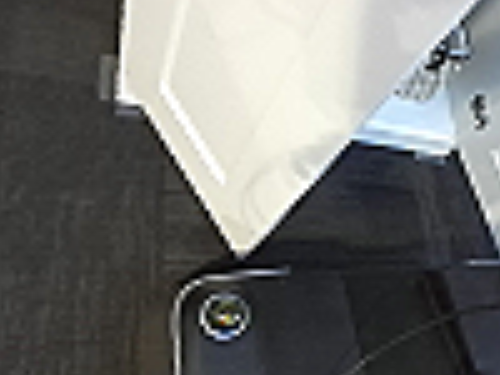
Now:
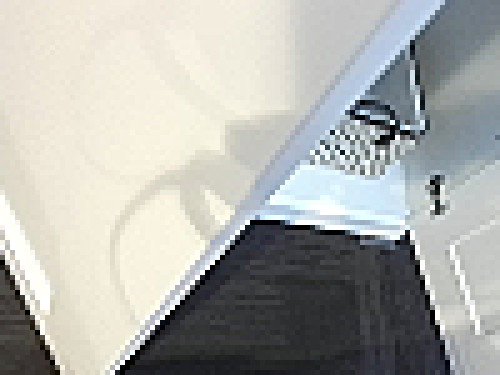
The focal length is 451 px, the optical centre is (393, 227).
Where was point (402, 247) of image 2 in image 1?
[452, 163]
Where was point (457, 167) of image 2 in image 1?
[496, 86]
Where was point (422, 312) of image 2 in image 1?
[473, 215]
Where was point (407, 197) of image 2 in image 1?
[453, 118]
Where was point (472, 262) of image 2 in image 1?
out of view
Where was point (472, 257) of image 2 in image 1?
out of view
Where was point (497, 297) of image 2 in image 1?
out of view
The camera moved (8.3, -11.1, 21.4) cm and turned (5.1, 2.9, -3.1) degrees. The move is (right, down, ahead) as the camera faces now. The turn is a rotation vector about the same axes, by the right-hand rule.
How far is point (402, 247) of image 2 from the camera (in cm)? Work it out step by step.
Same point in image 1: (452, 163)
Lens distortion: small
Without the rotation = (452, 163) rotated by (-5.1, -2.9, 3.1) degrees = (431, 206)
Shift in y = 206 - 247 = -41 px
Pixels from centre = 206 - 227 = -21 px
Depth = (focal length * move down - pixels from centre * move ahead) / shift = (451 * (-11.1) - (-21) * 21.4) / (-41) = (-5006.1 - (-449.4)) / (-41) = -4556.7 / (-41) = 111.1 cm
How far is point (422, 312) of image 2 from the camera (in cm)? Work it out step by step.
Same point in image 1: (473, 215)
Lens distortion: small
Without the rotation = (473, 215) rotated by (-5.1, -2.9, 3.1) degrees = (449, 259)
Shift in y = 259 - 312 = -53 px
Pixels from centre = 259 - 227 = 32 px
Depth = (focal length * move down - pixels from centre * move ahead) / shift = (451 * (-11.1) - 32 * 21.4) / (-53) = (-5006.1 - 684.8) / (-53) = -5690.9 / (-53) = 107.4 cm
